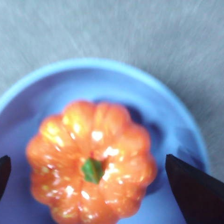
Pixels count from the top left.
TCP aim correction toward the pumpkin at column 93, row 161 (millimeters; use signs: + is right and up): (+2, +5)
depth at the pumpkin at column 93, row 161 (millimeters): 115
